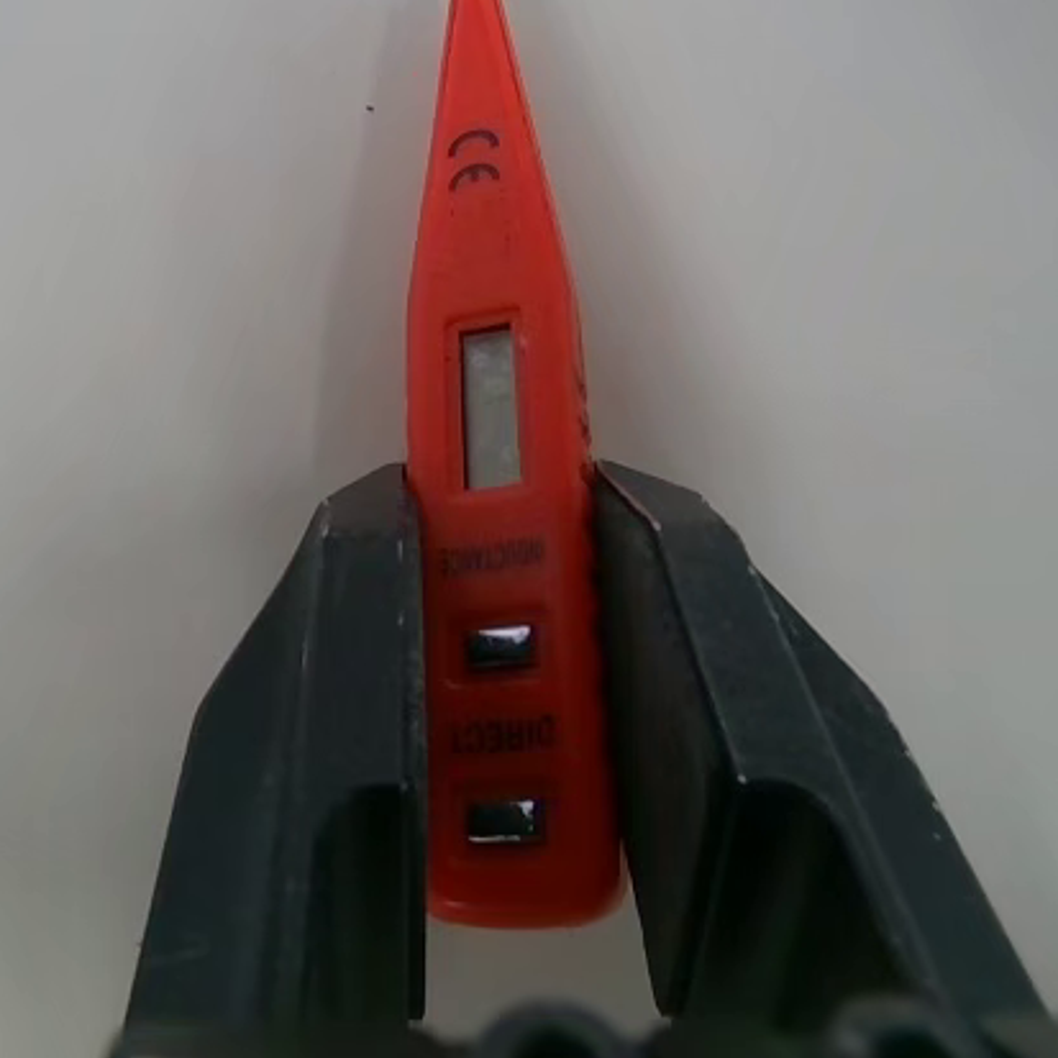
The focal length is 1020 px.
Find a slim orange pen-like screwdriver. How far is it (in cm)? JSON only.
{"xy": [488, 216], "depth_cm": 10.1}
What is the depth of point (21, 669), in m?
0.098
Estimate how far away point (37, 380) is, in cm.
10.9
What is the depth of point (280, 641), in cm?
7.1
